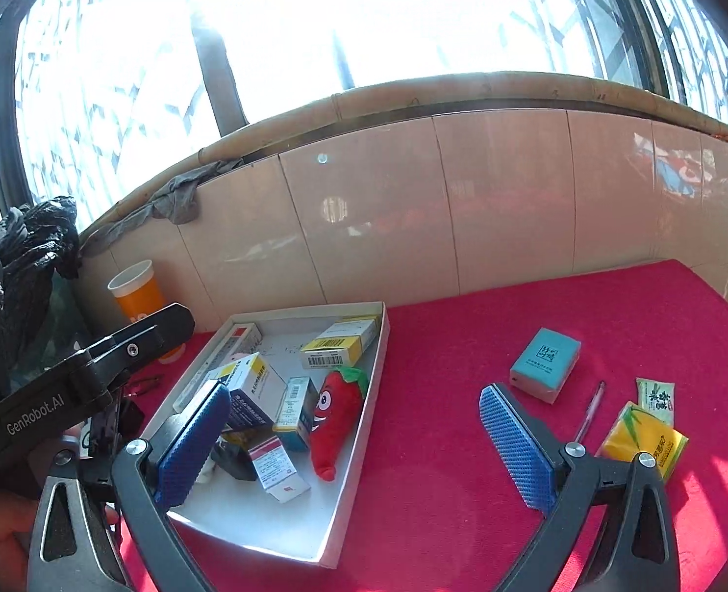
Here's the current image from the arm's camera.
Query: Can you tell me which is farther away, pixel (433, 119) or pixel (502, 485)? Tell me briefly.
Result: Of pixel (433, 119) and pixel (502, 485), the more remote from the camera is pixel (433, 119).
Query: Say the depth of pixel (182, 512). Tell me briefly.
Result: The camera sees pixel (182, 512) at a depth of 8.0 inches.
Query: Say how much deeper pixel (325, 83) sits than pixel (237, 519). Tell me briefly.
Result: Behind pixel (237, 519), at a greater camera distance, sits pixel (325, 83), by 8.4 inches.
